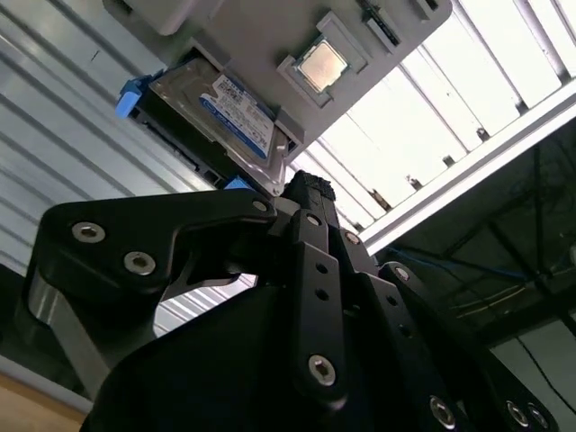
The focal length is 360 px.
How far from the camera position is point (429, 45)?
31.4 centimetres

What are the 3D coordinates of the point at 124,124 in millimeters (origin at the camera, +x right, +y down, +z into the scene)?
(-166, -92, 364)

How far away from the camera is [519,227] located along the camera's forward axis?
4.342ft

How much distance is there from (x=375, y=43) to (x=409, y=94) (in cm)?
6.0

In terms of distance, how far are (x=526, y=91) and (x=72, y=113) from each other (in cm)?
44.3

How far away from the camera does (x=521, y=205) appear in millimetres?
1288

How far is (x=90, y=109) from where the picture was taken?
1.171 ft

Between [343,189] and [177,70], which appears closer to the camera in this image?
[177,70]

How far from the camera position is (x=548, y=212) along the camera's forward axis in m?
1.31

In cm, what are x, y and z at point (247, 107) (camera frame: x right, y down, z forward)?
(-3.1, -8.7, 29.0)

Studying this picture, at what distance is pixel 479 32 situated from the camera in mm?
307

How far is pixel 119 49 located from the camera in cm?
32.6

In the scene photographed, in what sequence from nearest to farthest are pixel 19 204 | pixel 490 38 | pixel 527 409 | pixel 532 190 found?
pixel 527 409
pixel 490 38
pixel 19 204
pixel 532 190

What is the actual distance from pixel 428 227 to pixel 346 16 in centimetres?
118.9

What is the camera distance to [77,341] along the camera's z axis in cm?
6.8

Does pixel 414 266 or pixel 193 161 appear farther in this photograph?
pixel 414 266

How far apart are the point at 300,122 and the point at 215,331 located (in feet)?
0.98

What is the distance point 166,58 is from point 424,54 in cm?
23.3

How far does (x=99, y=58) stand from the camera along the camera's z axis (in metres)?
0.33

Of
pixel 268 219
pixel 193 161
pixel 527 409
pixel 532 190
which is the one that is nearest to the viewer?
pixel 527 409

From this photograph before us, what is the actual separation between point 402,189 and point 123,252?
35.7 cm

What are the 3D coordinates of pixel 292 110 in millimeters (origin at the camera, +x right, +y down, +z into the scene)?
(6, -99, 339)

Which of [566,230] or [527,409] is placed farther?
[566,230]
